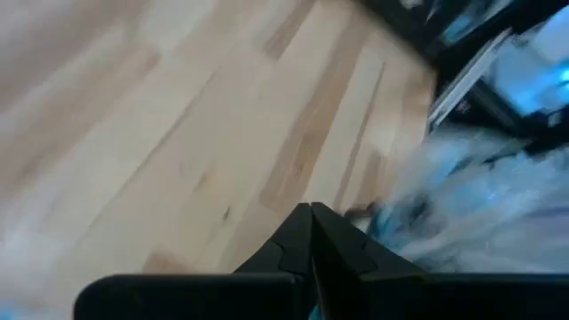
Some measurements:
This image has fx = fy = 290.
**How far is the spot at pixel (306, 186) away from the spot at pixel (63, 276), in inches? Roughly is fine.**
8 inches

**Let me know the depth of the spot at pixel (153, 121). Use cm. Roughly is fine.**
24 centimeters

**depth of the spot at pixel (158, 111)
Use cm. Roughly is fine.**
24 centimeters

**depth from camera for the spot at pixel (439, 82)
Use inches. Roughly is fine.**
19 inches

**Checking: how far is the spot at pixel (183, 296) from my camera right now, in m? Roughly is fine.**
0.03 meters

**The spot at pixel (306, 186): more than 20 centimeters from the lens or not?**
yes

